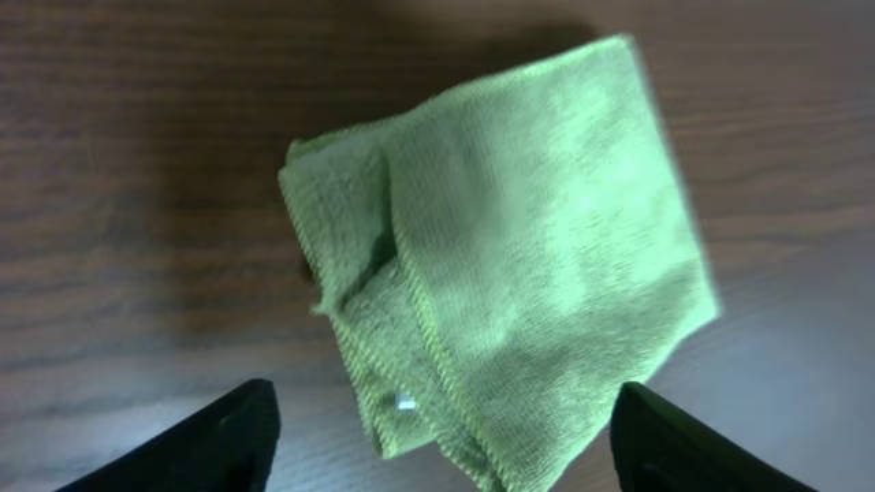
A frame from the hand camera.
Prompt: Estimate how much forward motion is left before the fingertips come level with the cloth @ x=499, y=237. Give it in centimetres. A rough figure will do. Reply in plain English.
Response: The along-axis distance from the fingertips to the cloth @ x=499, y=237 works out to 6 centimetres.

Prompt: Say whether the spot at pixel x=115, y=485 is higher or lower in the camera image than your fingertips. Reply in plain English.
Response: The spot at pixel x=115, y=485 is lower in the camera image.

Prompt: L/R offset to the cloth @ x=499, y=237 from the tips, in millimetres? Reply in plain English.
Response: Lining my fingers up with the cloth @ x=499, y=237 takes a sideways move of 20 millimetres right.

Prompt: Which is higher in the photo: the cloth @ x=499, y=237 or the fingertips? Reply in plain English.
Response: In the photo, the cloth @ x=499, y=237 appears higher than the fingertips.

